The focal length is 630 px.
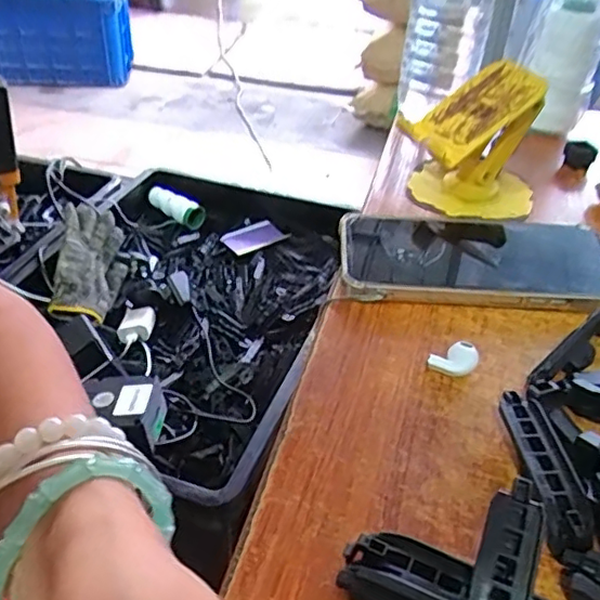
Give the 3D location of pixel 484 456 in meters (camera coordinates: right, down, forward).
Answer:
(0.082, 0.070, 0.280)

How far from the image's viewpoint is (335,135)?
2.03 m

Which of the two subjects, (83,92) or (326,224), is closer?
(326,224)

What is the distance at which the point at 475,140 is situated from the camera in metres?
0.42

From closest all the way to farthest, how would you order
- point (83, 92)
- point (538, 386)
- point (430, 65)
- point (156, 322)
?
point (538, 386) < point (430, 65) < point (156, 322) < point (83, 92)

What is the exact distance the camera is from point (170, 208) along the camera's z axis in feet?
3.47

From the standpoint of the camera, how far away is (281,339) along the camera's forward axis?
0.84m

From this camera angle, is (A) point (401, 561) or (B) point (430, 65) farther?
(B) point (430, 65)

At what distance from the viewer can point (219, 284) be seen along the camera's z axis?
942 mm

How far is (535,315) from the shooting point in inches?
14.20

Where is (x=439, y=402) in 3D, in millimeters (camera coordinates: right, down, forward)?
(67, 49, 304)

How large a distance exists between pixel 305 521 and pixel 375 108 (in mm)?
1931

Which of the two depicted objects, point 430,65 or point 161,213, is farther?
point 161,213

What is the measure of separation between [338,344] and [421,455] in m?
0.08

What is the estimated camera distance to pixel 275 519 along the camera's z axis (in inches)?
9.87

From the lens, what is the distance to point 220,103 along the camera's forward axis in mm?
2167

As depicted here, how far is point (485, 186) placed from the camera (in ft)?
1.51

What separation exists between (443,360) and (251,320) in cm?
57.9

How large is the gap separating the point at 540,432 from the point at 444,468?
0.04 m

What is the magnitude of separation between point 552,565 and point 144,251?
0.84m

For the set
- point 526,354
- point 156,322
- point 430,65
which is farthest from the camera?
point 156,322

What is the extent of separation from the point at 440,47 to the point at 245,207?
0.60 metres

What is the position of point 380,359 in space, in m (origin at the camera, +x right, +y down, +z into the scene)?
(0.042, 0.030, 0.325)
